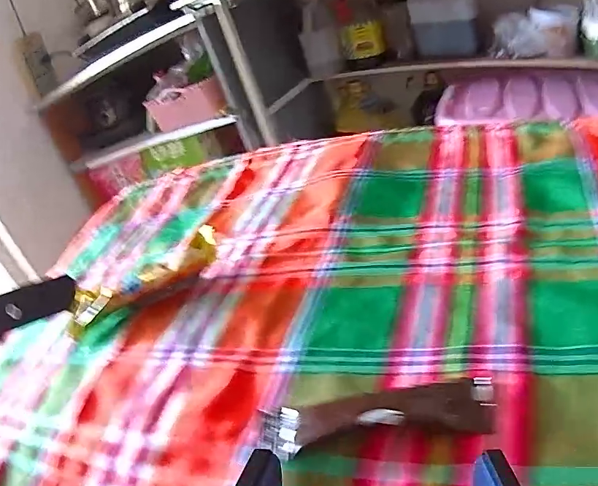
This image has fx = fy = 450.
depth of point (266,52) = 41in
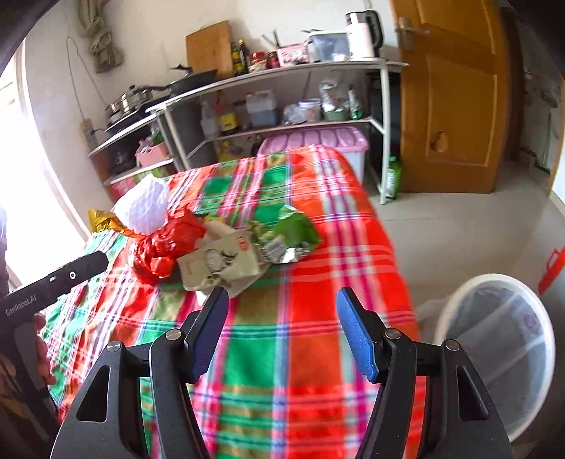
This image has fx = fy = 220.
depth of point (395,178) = 39in
